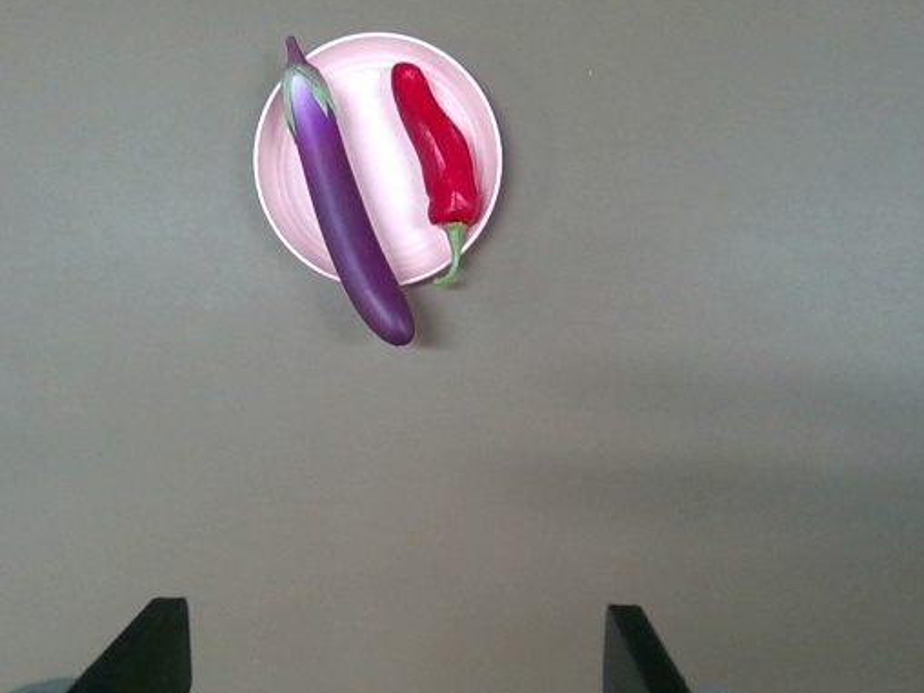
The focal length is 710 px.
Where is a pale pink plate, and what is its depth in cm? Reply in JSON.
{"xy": [470, 95], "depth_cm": 55.5}
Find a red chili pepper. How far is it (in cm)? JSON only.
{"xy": [437, 157], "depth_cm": 54.3}
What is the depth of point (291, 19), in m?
0.575
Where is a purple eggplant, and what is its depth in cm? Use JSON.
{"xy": [342, 208], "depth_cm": 53.3}
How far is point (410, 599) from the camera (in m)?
0.628
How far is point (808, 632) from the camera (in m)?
0.619
